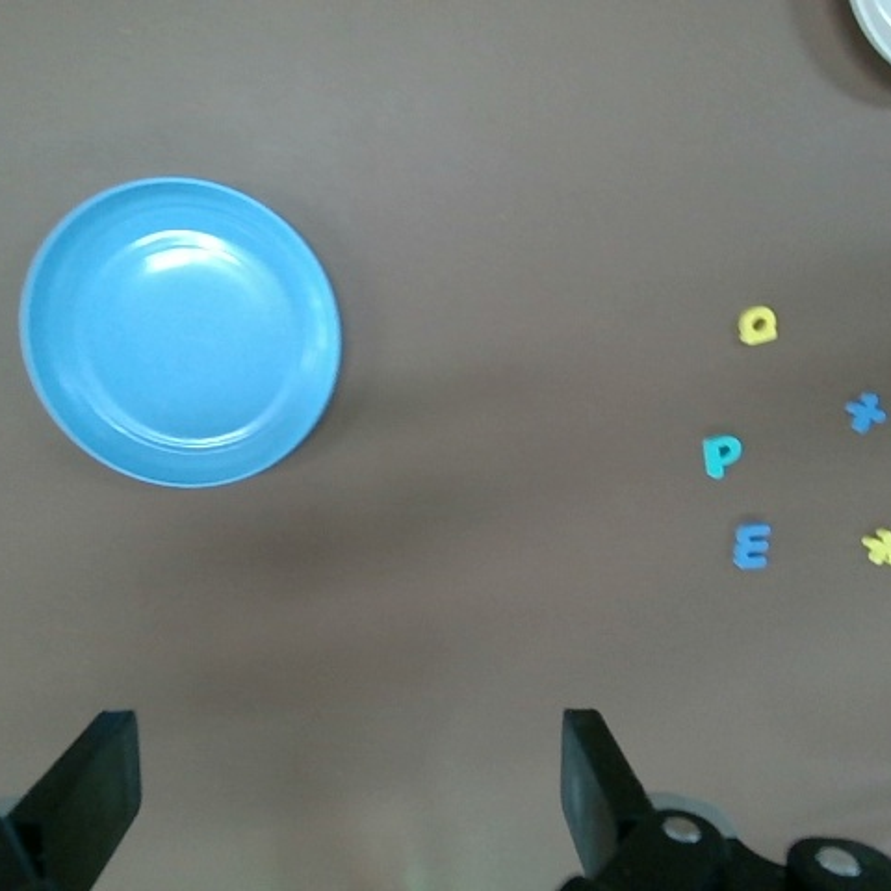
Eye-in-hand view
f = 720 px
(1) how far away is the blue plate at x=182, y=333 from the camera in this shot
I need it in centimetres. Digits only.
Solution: 47
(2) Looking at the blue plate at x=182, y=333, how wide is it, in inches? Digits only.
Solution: 8
